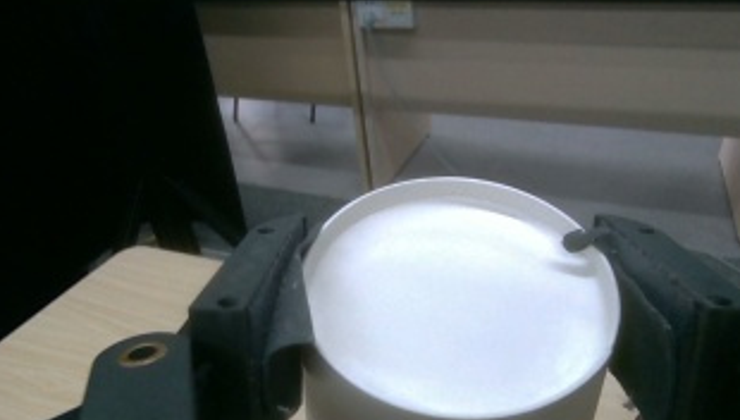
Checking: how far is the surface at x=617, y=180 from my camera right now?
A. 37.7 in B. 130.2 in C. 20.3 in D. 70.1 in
D.
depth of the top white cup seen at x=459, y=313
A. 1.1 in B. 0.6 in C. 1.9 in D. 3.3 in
D.
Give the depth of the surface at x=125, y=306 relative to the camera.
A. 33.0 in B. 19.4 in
B.
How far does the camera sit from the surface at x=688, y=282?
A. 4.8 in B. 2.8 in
B.
